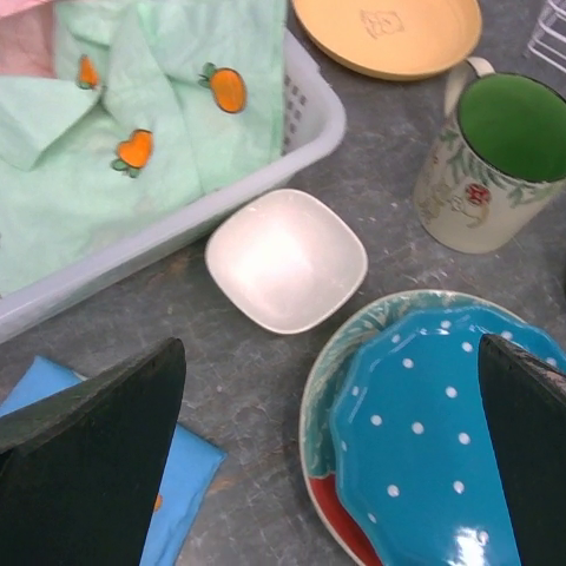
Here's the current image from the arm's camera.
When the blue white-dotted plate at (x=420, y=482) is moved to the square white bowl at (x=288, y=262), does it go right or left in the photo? left
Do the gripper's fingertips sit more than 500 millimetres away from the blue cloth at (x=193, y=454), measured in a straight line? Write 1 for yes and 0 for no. 0
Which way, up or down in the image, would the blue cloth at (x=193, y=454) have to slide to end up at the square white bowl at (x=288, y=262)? up
